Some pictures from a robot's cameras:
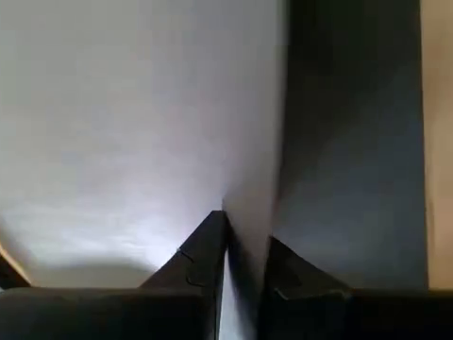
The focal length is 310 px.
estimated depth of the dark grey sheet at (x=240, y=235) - 3.4 in
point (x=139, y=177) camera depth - 6.3 in
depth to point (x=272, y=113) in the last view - 4.8 in
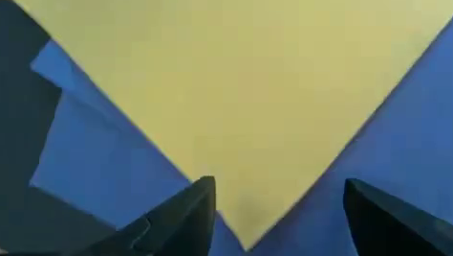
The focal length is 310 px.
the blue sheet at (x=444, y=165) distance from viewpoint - 4.1 in
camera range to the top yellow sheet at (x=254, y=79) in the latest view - 5.6 in
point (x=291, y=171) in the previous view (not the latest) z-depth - 5.3 in
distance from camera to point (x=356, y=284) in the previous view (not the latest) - 6.4 in
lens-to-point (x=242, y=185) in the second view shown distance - 5.3 in
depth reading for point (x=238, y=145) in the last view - 5.5 in
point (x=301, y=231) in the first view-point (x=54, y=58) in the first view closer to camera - point (x=54, y=58) in the first view
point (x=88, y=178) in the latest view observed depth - 7.0 in
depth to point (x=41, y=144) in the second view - 7.8 in
